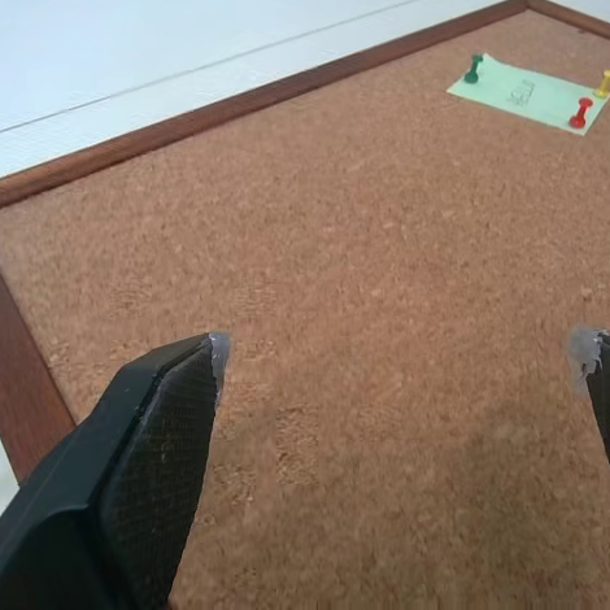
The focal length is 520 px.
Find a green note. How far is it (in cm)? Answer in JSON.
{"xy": [536, 96], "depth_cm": 27.5}
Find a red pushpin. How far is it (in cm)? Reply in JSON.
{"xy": [585, 103], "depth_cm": 26.9}
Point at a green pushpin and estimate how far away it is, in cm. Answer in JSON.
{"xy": [470, 77], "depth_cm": 28.1}
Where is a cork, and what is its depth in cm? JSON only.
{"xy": [399, 245], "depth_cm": 19.6}
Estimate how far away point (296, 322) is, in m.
0.17
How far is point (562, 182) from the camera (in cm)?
22.4
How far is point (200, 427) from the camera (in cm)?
9.5
